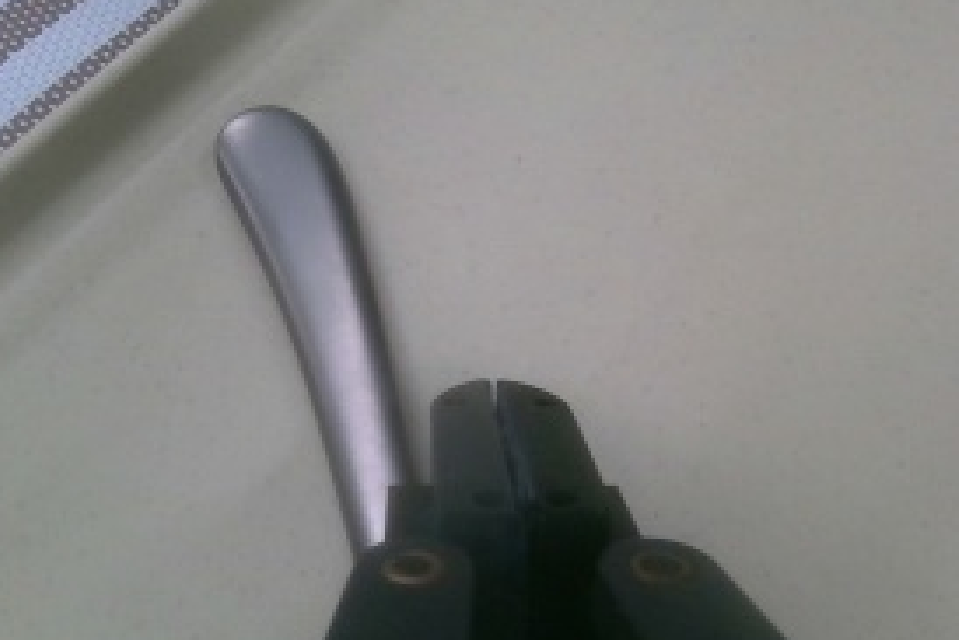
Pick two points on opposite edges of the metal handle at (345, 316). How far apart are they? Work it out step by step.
Real span ≈ 1.4 cm
Edge pixels: (293, 335), (375, 306)
Span in the image = sqrt((375 - 293)^2 + (335 - 306)^2) = 87 px
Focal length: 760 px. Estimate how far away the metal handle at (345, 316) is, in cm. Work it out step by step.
Distance from the camera = focal length * real span / span in the image = 760 * 1.4 / 87 = 12.2 cm
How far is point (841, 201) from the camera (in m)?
0.128
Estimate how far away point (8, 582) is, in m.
0.112
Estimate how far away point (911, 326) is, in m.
0.122
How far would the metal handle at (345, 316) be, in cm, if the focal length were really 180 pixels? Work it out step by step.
Distance from the camera = focal length * real span / span in the image = 180 * 1.4 / 87 = 2.9 cm
